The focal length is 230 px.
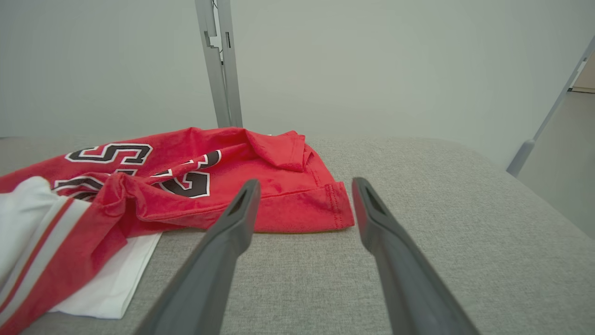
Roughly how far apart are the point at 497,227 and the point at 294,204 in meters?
0.22

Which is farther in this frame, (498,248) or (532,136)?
(532,136)

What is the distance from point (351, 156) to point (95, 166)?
30.6cm

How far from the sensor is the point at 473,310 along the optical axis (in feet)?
0.55

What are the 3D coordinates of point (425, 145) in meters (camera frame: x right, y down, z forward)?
(0.224, -0.036, 0.398)

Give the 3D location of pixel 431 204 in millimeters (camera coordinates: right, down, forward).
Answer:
(156, 44, 263)

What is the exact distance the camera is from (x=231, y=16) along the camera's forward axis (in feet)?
1.78

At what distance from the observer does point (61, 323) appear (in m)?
0.15

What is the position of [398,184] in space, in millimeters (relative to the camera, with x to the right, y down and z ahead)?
(129, 24, 289)

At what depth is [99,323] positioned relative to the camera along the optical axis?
0.15 m

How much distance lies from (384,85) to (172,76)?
0.58 metres

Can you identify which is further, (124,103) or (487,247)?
(124,103)

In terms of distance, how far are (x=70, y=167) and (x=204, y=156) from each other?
0.400 ft

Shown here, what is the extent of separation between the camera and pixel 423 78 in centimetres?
63.3

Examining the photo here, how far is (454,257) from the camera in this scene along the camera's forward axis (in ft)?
0.67

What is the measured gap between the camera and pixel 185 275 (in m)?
0.06

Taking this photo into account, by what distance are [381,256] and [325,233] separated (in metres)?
0.14

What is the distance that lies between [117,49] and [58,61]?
0.18 m

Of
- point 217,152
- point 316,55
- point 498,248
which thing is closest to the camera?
point 498,248

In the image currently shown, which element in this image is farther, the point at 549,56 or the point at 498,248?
the point at 549,56

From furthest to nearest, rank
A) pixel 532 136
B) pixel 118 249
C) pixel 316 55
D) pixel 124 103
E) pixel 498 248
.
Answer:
pixel 532 136
pixel 124 103
pixel 316 55
pixel 498 248
pixel 118 249

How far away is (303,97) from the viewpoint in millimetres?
655

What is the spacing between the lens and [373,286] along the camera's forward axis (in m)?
0.18
